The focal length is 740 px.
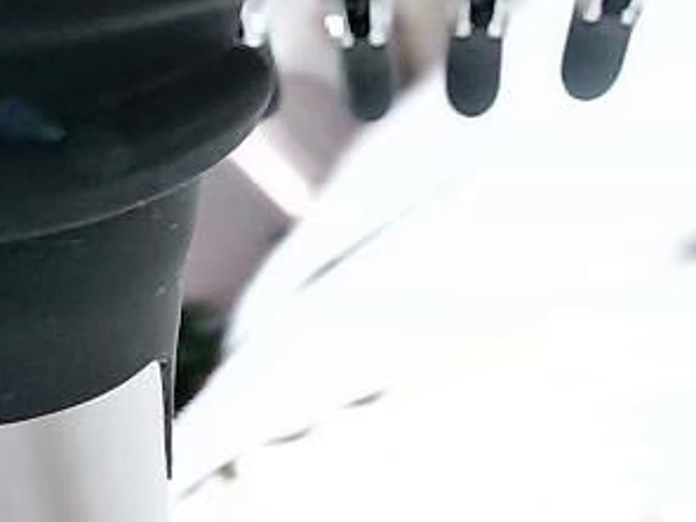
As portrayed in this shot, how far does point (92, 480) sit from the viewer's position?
0.242 ft

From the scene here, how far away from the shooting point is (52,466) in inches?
2.80

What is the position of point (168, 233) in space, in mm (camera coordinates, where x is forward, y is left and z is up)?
(67, 16, 2)

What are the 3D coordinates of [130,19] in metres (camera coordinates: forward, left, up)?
(0.053, 0.015, 0.017)

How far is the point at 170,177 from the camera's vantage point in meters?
0.060

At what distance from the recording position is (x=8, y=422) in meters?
0.068

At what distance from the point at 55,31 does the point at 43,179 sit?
1.1 cm

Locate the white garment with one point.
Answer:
(591, 471)

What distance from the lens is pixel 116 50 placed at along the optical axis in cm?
5.7

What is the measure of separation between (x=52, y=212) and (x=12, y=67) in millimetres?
10

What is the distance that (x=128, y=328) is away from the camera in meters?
0.069

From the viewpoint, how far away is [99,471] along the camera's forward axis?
0.074 meters

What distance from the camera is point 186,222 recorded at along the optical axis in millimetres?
69
